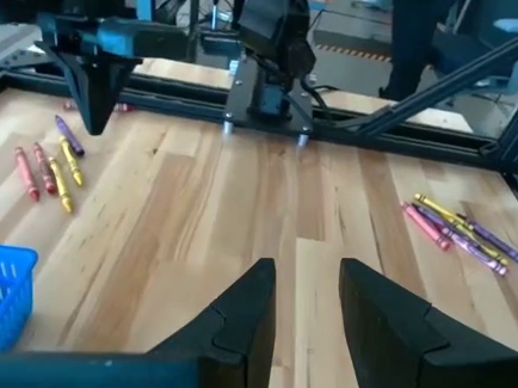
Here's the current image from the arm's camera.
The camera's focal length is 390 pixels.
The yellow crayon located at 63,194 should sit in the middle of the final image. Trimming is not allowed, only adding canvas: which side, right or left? left
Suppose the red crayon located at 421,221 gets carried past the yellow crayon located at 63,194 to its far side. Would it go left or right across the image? left
